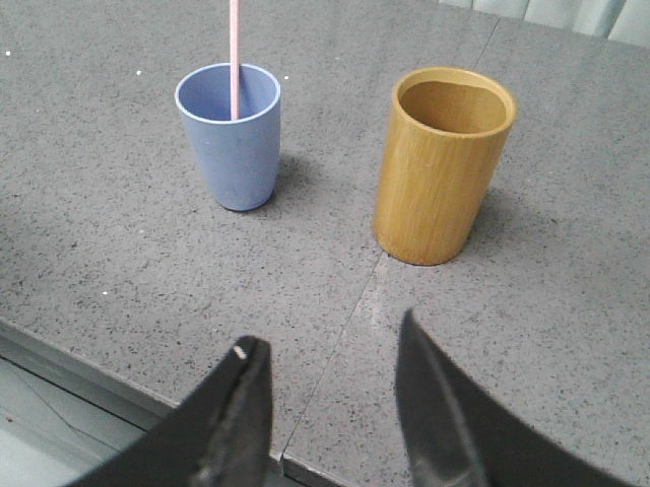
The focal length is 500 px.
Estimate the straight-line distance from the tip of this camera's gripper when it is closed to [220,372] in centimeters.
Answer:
3.2

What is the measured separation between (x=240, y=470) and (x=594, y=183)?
477mm

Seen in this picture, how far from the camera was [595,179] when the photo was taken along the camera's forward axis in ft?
1.57

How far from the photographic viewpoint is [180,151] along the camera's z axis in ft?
1.61

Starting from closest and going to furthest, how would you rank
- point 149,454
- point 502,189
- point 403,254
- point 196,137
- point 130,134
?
1. point 149,454
2. point 196,137
3. point 403,254
4. point 502,189
5. point 130,134

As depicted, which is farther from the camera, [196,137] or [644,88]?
[644,88]

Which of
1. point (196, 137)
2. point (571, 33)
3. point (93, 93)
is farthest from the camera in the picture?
point (571, 33)

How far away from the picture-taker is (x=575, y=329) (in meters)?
0.37

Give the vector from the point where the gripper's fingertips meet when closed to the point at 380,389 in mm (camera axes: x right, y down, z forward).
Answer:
(36, 73, 219)

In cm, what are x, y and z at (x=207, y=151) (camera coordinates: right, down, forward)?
(-8.6, -6.0, 37.7)

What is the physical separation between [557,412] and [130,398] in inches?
11.26

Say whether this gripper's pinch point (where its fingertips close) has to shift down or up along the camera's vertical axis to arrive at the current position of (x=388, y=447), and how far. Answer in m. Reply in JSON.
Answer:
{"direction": "down", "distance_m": 0.102}

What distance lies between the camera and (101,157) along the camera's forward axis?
19.04 inches

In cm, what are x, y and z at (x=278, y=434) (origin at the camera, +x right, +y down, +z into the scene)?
(-2.7, 12.7, 31.4)

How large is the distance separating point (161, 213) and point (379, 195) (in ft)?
0.62

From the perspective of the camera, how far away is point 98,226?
1.397ft

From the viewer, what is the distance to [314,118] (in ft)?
1.74

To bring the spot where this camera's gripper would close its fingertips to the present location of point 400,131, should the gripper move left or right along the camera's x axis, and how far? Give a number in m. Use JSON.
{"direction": "right", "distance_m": 0.049}

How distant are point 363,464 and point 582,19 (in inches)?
24.81

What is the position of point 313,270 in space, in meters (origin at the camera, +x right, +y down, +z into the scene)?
(-0.007, 0.031, 0.399)

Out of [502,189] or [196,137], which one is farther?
[502,189]

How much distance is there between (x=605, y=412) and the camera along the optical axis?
0.33 metres

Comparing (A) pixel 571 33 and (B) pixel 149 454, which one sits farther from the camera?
(A) pixel 571 33

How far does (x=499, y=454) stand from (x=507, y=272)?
0.36 meters

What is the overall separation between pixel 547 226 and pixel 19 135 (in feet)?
1.67

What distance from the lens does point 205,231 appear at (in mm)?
424

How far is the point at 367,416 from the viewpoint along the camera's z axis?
32.3 centimetres
